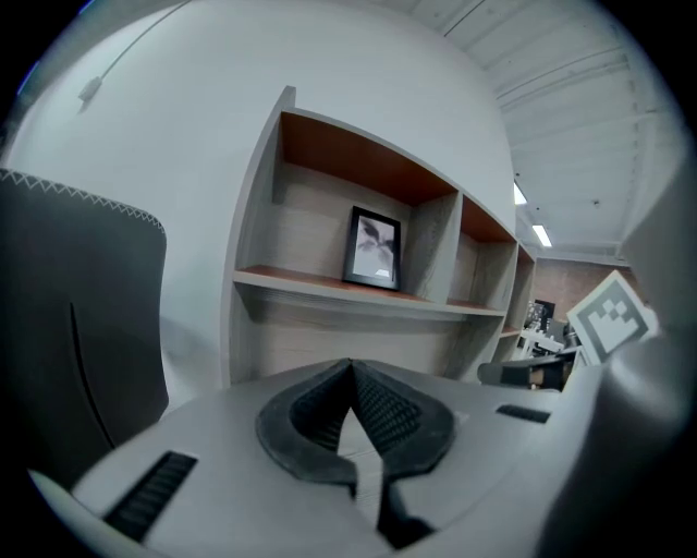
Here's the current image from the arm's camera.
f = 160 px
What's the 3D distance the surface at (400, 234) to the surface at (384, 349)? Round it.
The direct distance between the surface at (400, 234) and the surface at (384, 349) works out to 11 inches.

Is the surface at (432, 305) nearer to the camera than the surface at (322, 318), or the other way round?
Of the two, the surface at (322, 318) and the surface at (432, 305), the one nearest the camera is the surface at (432, 305).

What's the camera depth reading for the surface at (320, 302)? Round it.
The range from the camera to the surface at (320, 302) is 12 inches.

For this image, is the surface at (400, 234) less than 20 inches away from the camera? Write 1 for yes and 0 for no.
1

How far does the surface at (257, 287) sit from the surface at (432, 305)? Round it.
The segment joining the surface at (432, 305) and the surface at (257, 287) has a length of 12 inches.

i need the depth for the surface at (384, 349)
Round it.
Relative to the camera, the surface at (384, 349) sits at a depth of 15 inches.

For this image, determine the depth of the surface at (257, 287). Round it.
The z-distance from the camera to the surface at (257, 287) is 11 inches.

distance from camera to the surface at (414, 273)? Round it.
The surface at (414, 273) sits 13 inches from the camera.

